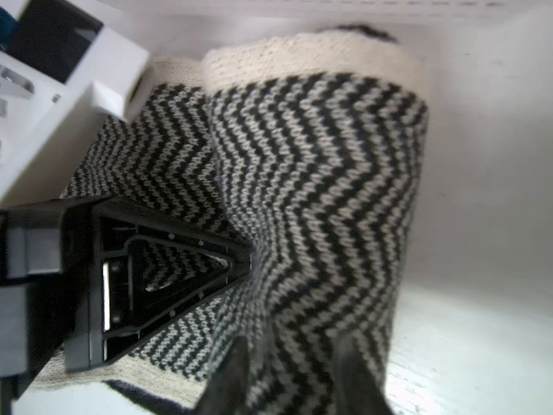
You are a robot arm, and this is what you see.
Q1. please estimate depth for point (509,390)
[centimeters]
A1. 13.1

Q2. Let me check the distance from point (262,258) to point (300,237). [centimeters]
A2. 2.2

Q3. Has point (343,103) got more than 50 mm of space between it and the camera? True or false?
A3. True

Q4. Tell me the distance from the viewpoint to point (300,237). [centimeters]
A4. 10.4

